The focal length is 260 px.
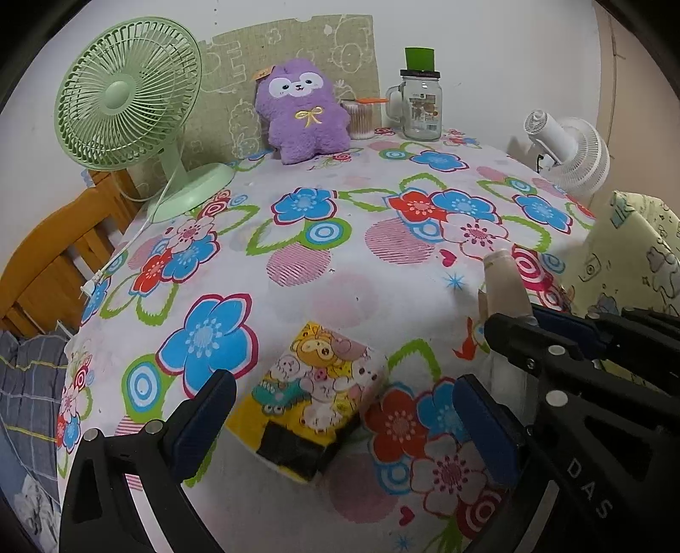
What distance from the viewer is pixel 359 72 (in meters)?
0.389

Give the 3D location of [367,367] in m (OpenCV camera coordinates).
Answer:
(0.012, 0.033, 0.122)

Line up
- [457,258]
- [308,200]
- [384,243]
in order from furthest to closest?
[308,200] > [384,243] > [457,258]

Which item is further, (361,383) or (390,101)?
(390,101)

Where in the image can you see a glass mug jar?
(420, 106)

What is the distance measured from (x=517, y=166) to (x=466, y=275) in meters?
0.316

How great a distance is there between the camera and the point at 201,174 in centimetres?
36.8

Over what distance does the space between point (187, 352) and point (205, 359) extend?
0.77 inches

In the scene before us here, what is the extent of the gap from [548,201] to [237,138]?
1.803 ft

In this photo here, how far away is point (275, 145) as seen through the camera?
0.366 metres

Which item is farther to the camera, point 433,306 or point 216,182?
point 216,182

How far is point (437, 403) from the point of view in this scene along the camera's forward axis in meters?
0.127

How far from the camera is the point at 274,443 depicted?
100mm

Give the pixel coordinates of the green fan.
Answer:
[127,98]

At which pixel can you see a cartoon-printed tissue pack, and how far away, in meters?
(322,391), 0.116 meters

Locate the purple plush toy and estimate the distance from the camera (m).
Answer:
[299, 113], 0.329 m

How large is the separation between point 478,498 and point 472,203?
27.0 cm

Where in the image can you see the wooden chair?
(51, 264)

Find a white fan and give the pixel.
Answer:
[570,149]

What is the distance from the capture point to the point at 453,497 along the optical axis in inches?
3.62

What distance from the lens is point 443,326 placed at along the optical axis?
0.518ft

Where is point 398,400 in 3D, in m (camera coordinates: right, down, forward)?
(0.030, 0.055, 0.132)

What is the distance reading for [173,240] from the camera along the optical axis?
0.273 meters
